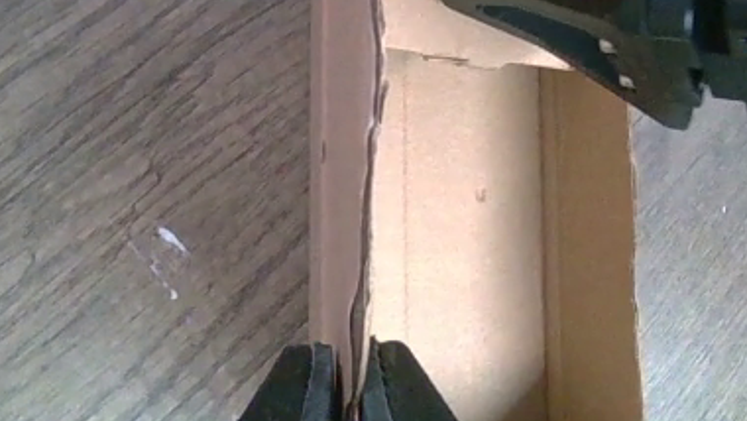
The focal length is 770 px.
How much does the wrist need to advance for the fingertips to be even with the paper box seen at x=476, y=213?
16.3 cm.
does the tool need to go right to center on the paper box seen at x=476, y=213
(Y/N)
Y.
